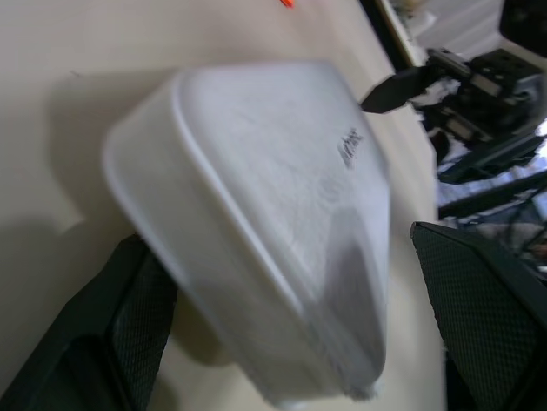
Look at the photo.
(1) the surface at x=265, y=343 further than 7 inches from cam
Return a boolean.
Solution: False
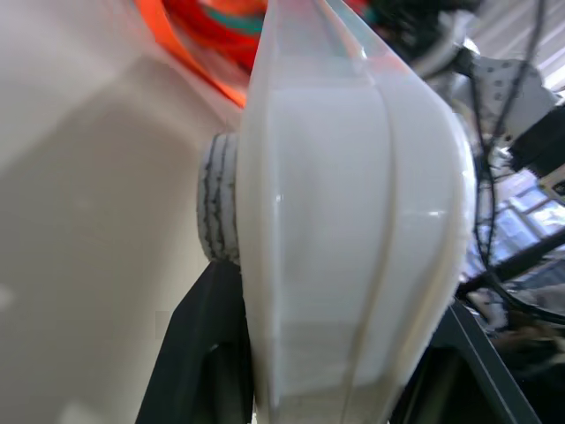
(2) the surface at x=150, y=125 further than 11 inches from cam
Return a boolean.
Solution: False
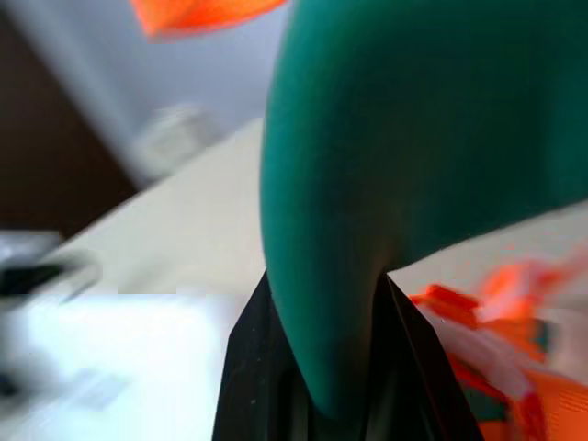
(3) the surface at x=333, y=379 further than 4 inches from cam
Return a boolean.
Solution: False
